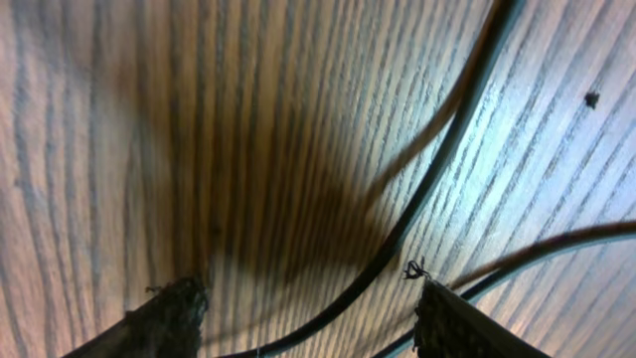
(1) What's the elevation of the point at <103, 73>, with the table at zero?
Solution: Around 0 cm
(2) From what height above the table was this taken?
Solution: Around 8 cm
